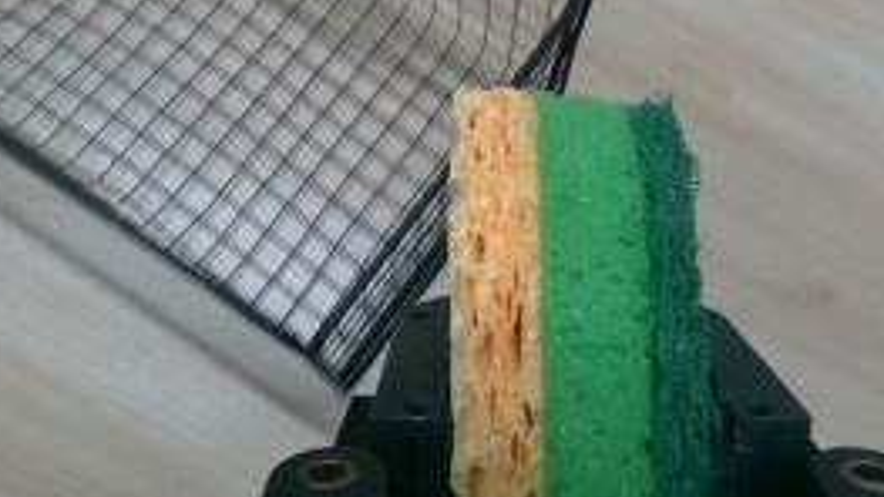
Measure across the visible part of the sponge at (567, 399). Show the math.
True size ≈ 2.5 cm
Edges: (455, 399), (707, 399)
Size in pixels = 707 − 455 = 252 px
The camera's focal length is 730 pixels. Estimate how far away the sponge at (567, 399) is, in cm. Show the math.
Distance = focal length × true size / size in pixels = 730 × 2.5 / 252 = 7.2 cm
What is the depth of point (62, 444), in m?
0.249
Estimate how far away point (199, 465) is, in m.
0.250
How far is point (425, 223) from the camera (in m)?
0.276
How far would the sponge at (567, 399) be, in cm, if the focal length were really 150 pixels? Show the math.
Distance = focal length × true size / size in pixels = 150 × 2.5 / 252 = 1.5 cm
